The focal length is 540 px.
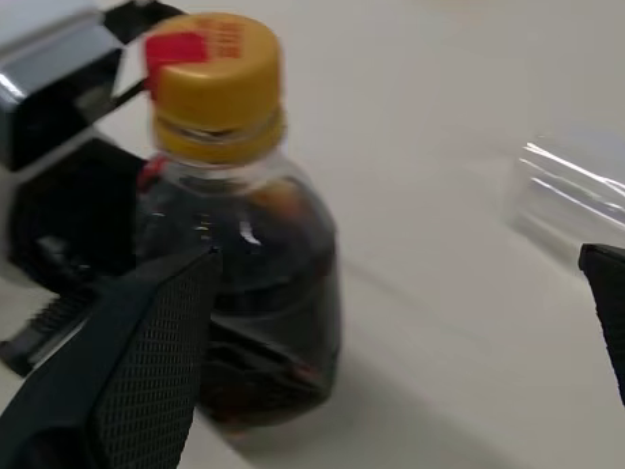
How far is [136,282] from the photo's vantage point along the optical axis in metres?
0.080

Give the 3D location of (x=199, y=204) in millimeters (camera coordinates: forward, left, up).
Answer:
(142, 29, 8)

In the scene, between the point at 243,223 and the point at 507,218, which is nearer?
the point at 243,223

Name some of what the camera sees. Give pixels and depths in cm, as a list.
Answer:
- yellow screw cap (216, 59): 12.0 cm

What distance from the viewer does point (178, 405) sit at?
82 millimetres

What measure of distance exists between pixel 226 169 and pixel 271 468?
150 millimetres

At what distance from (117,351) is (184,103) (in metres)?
0.069

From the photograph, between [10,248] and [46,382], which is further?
[10,248]

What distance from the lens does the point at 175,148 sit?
0.132m

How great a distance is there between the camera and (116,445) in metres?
0.064

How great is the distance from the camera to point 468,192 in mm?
355

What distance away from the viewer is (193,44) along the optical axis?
124mm

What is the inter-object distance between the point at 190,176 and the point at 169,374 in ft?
0.226

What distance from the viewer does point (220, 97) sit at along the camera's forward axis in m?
0.119

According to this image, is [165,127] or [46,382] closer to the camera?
[46,382]

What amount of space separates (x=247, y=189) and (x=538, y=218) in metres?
0.237

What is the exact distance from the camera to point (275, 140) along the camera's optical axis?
0.137 m

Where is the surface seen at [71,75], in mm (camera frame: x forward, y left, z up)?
(160, 71, 47)
